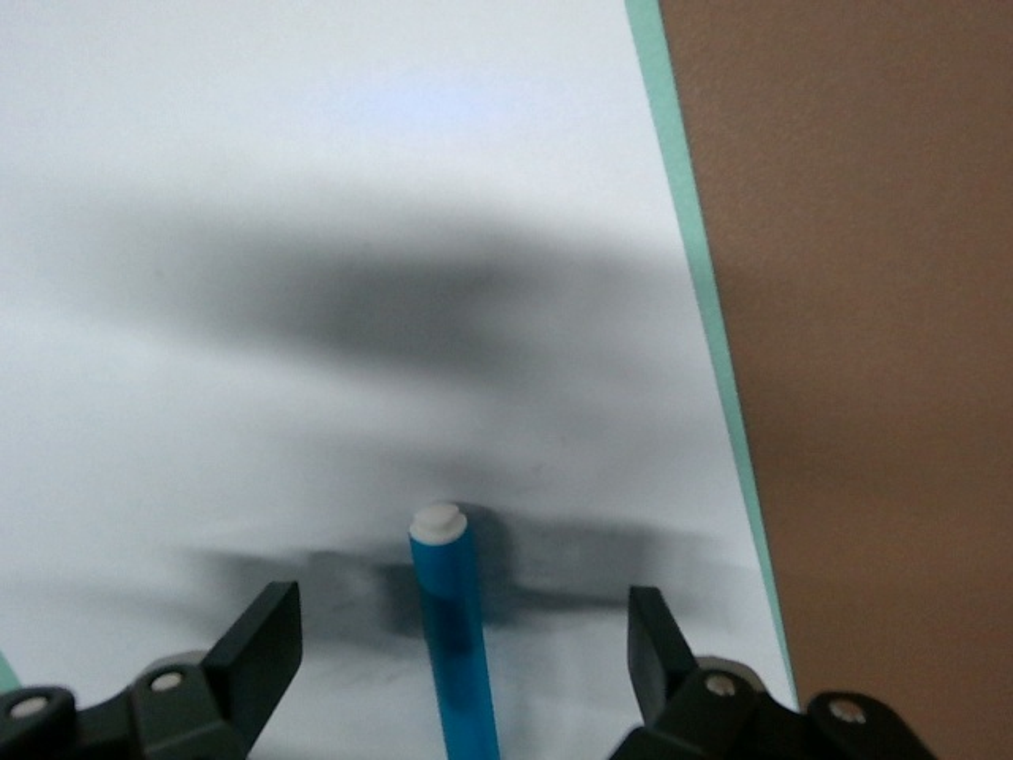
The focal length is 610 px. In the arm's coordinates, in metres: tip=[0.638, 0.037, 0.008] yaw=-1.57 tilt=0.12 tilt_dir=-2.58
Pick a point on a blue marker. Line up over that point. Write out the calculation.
Blue marker: at (451, 635)
Spot straight below the gripper: (470, 606)
Offset right in the image ≈ -0.005 m
Offset up in the image ≈ -0.007 m
Image right, in the arm's axes = (cos(yaw), sin(yaw)) = (cos(-1.57), sin(-1.57)) = (0.001, -1.000)
Image up, in the arm's axes = (-sin(yaw), cos(yaw)) = (1.000, 0.001)
Move = offset right × image right + offset up × image up = -0.005 × (0.001, -1.000) + (-0.007) × (1.000, 0.001) = (-0.007, 0.005) m
New position = tip + move = (0.638, 0.037) + (-0.007, 0.005) = (0.631, 0.042) m
Length of the move = √((-0.007)² + 0.005²) = 0.009 m
Lined up before the move (within 0.02 m)? 0.009 < 0.02, so yes
